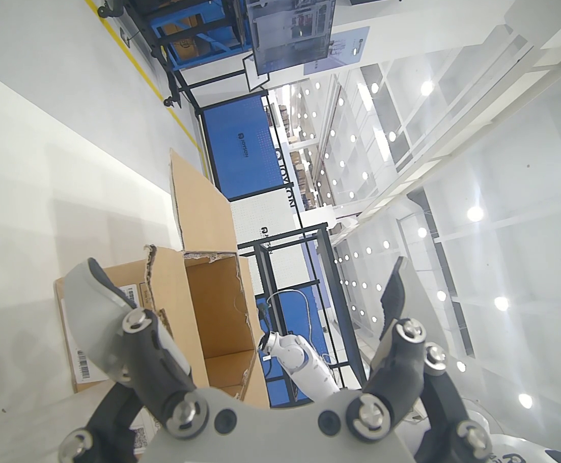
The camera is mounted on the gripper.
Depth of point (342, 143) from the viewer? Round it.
6.52 m.

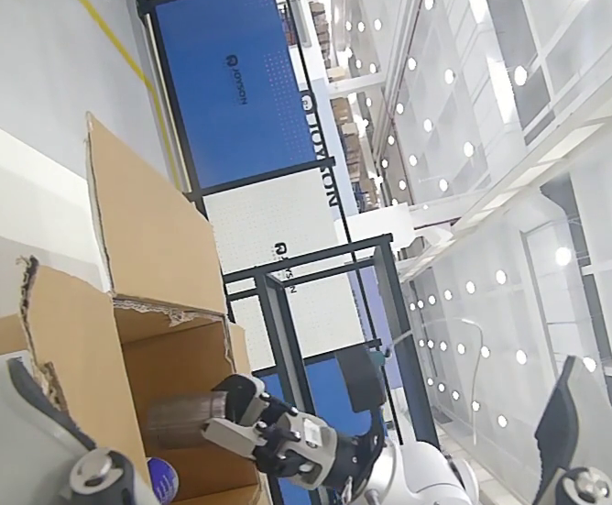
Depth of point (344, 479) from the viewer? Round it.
0.38 m.

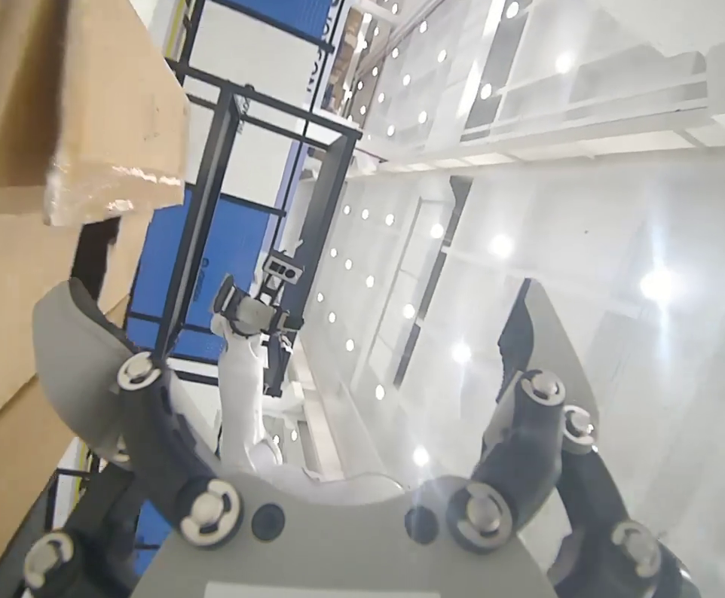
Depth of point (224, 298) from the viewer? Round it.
0.52 m.

